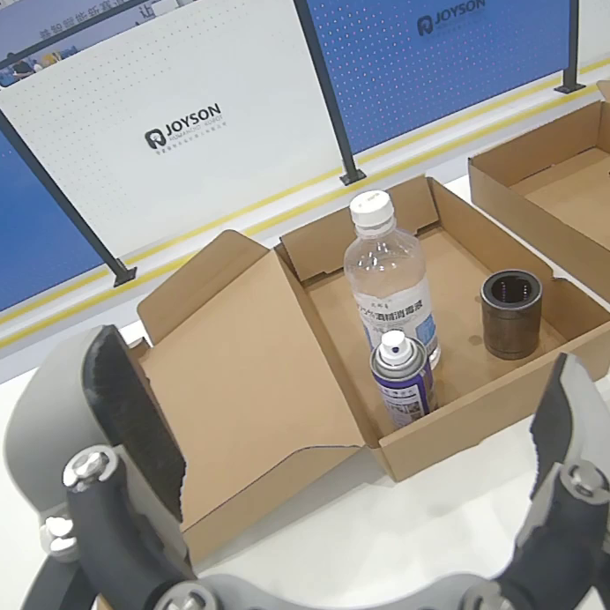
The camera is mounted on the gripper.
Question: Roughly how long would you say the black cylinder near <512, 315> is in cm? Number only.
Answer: 8.2

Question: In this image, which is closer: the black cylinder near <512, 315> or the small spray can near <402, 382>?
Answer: small spray can

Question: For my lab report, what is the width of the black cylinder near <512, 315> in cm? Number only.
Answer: 4.8

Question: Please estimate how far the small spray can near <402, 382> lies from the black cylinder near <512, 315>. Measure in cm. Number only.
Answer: 12.1

